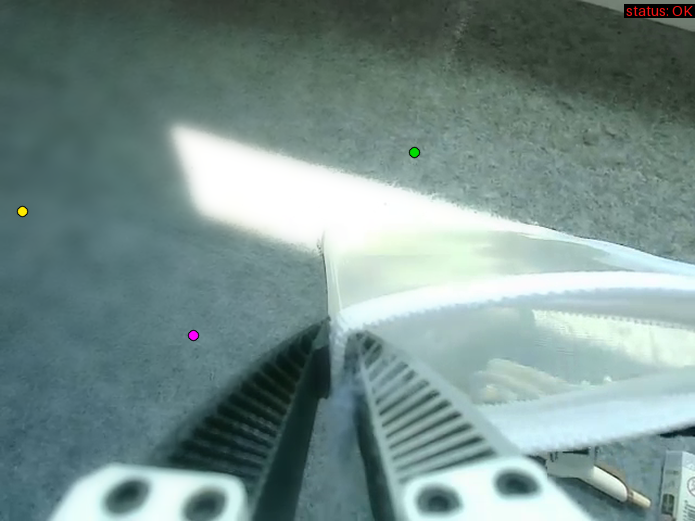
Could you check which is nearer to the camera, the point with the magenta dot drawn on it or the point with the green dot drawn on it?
Looking at the point with the magenta dot drawn on it and the point with the green dot drawn on it, the camera sits closer to the point with the magenta dot drawn on it.
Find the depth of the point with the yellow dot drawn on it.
The range from the camera to the point with the yellow dot drawn on it is 0.305 m.
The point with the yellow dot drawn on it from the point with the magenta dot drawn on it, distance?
From the point with the yellow dot drawn on it to the point with the magenta dot drawn on it it is 0.137 m.
